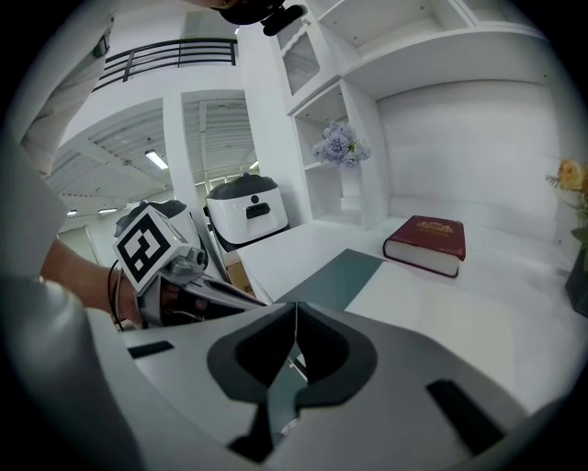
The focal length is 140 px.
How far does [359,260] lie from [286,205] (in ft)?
3.706

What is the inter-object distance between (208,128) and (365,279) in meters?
3.544

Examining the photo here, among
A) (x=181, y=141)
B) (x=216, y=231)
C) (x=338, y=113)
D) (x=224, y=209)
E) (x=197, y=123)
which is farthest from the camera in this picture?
(x=197, y=123)

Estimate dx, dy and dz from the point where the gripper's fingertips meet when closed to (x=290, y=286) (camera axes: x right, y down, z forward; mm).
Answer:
(-5, 46, 151)

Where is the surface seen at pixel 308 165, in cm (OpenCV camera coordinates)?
(4.8, -29.7, 55.0)

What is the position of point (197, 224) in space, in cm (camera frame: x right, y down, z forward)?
(-106.6, -12.1, 131.1)

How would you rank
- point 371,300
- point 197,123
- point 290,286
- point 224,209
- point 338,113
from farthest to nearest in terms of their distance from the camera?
1. point 197,123
2. point 224,209
3. point 338,113
4. point 290,286
5. point 371,300

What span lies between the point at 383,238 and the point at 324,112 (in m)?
0.571

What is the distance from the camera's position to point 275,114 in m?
0.954

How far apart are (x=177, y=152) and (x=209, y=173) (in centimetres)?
349.6

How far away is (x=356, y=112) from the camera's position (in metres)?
0.326

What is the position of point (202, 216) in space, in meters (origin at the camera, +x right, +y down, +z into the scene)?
(-1.019, -0.201, 1.327)

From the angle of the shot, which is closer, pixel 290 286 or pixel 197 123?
pixel 290 286

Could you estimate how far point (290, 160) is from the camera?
3.370 feet

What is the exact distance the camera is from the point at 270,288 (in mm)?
263

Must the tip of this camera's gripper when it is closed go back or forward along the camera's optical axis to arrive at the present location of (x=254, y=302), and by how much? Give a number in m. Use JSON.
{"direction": "forward", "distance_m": 0.052}

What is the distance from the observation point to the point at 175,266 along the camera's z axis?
0.386ft

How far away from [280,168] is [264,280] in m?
1.145

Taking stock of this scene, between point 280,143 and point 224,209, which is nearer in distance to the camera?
point 224,209

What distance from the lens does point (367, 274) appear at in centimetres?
24.3

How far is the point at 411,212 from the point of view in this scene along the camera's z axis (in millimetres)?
464

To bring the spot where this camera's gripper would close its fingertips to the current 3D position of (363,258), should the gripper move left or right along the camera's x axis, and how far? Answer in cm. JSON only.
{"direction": "right", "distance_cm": 15.8}

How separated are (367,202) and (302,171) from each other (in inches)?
12.60

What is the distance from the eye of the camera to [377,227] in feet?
1.459

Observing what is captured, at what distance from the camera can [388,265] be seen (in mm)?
253

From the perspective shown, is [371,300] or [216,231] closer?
[371,300]

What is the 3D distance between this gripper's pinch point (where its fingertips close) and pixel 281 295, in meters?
0.144
